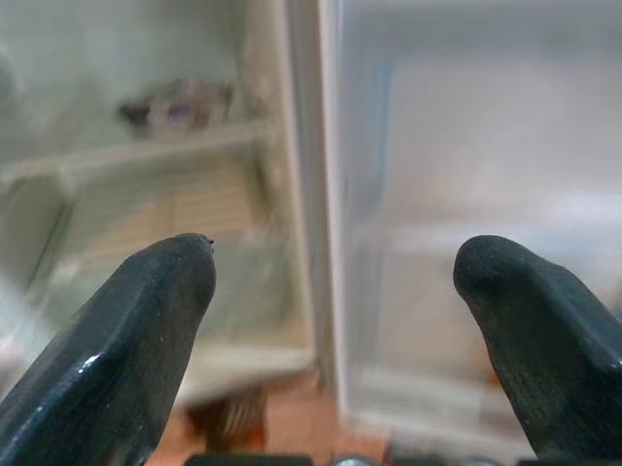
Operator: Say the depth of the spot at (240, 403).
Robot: It's 0.882 m away.
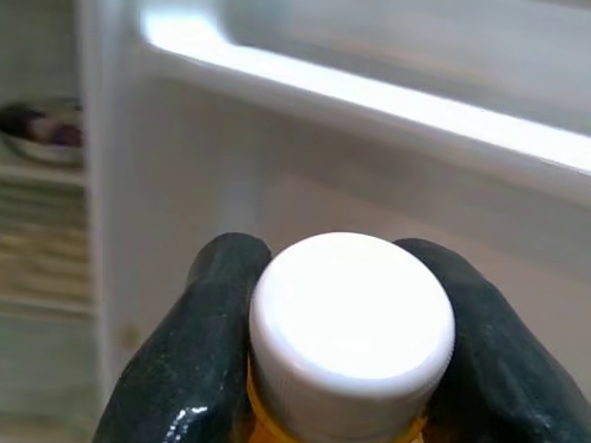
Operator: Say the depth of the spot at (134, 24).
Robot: It's 0.177 m away.
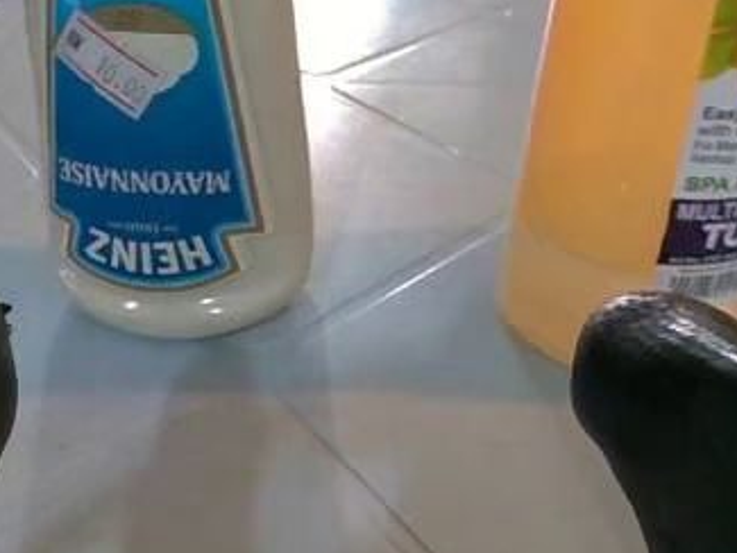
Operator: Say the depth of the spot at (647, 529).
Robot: It's 0.096 m away.
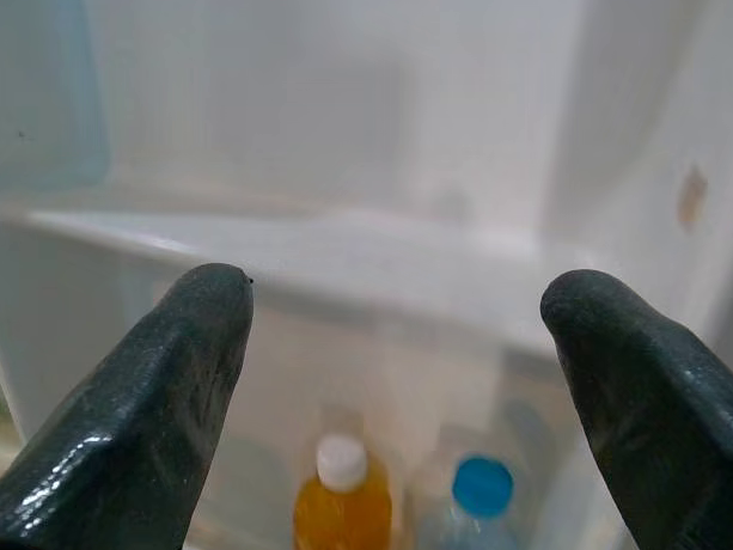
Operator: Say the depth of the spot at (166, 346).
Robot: It's 0.067 m away.
